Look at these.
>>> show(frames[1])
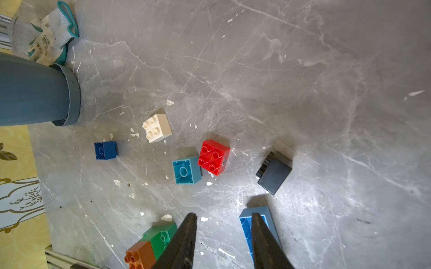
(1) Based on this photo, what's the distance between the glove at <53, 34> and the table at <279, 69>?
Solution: roughly 48.2cm
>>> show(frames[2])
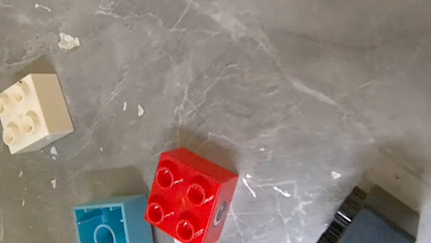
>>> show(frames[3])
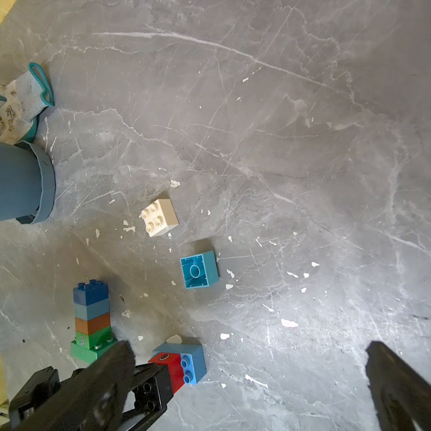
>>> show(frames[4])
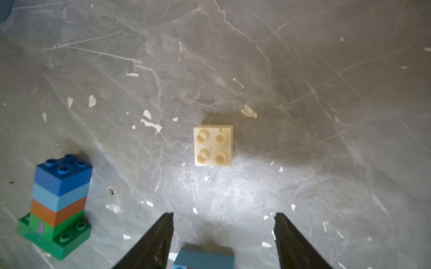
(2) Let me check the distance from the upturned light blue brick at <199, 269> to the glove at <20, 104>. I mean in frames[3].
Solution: roughly 43.8cm
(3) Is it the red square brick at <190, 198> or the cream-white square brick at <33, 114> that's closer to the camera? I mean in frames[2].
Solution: the red square brick
